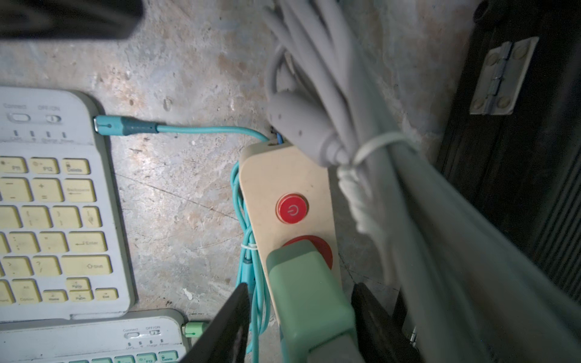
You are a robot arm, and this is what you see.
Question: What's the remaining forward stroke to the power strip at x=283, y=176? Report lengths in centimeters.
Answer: Around 3.2 cm.

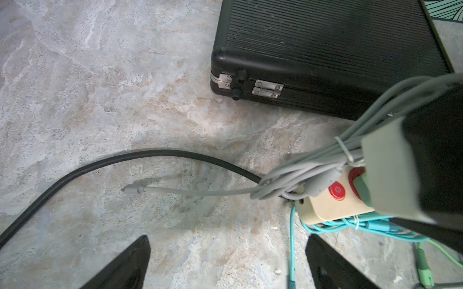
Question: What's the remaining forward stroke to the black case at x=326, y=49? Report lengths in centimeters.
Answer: Around 15.2 cm.

